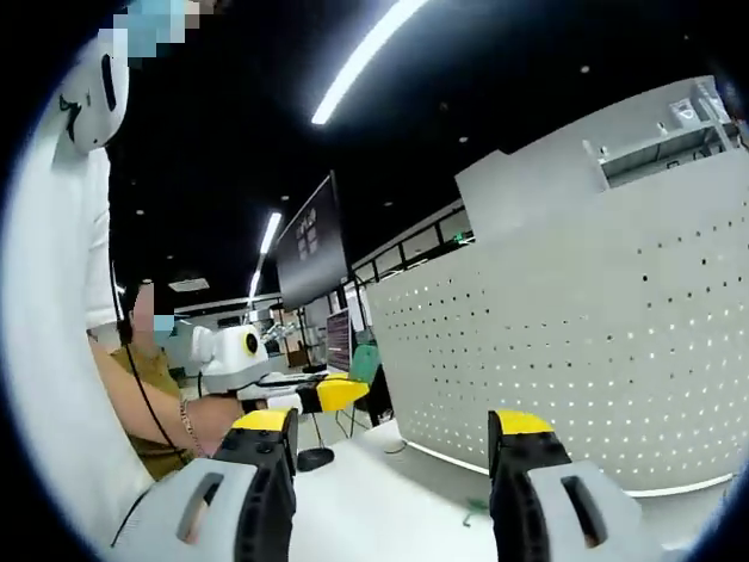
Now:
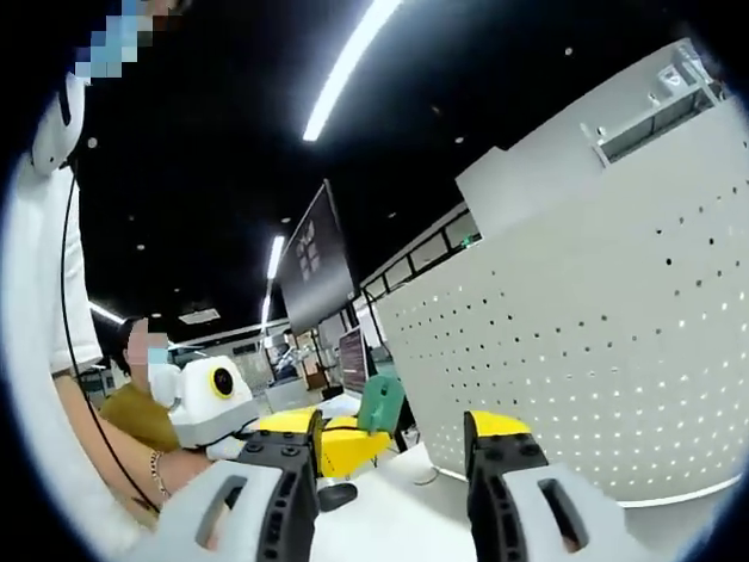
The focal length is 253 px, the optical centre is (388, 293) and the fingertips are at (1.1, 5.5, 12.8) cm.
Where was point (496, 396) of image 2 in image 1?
[473, 378]
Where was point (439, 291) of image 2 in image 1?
[429, 283]
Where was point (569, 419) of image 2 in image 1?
[547, 404]
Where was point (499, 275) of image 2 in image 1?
[485, 274]
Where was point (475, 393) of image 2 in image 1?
[453, 374]
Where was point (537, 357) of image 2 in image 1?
[516, 346]
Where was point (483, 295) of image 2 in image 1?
[469, 290]
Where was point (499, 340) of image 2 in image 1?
[480, 329]
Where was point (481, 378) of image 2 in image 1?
[460, 362]
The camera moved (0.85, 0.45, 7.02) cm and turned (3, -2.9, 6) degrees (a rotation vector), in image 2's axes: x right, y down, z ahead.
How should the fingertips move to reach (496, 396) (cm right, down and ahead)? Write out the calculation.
Match in image 1: (473, 378)
Lens distortion: too large to triangulate
Depth by eye ≈ 27.9 cm
Right of the camera ≈ 13.6 cm
Down from the camera ≈ 13.0 cm
From the fingertips = (right, down, depth) - fingertips = (13.6, 13.0, 27.9) - (1.1, 5.5, 12.8) = (12.5, 7.5, 15.1) cm
Would the fingertips close on that exact spot? no
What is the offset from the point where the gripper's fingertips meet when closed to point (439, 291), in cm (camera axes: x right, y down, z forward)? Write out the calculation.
Match in image 1: (429, 283)
Lens distortion: small
Without the rotation = (429, 283) rotated by (-3, 2.9, -6) degrees = (442, 291)
Disparity in x = 442 - 439 = 3 px, too small to triangulate
Depth by eye ≈ 33.5 cm
Right of the camera = (x - centre x) · depth / focal length = (439 - 388) · 33.5 / 253 = 6.8 cm
Down from the camera = (y - centre y) · depth / focal length = (291 - 293) · 33.5 / 253 = -0.3 cm
From the fingertips = (right, down, depth) - fingertips = (6.8, -0.3, 33.5) - (1.1, 5.5, 12.8) = (5.7, -5.8, 20.7) cm
Would the fingertips close on that exact spot? no
